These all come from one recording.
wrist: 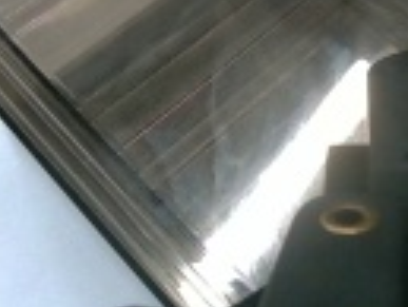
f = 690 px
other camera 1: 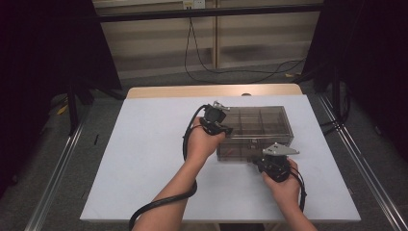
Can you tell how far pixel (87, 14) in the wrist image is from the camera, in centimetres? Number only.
21.6
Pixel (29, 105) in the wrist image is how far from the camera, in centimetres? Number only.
11.9
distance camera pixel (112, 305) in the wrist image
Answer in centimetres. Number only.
20.9
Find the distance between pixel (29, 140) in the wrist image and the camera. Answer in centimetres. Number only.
11.7
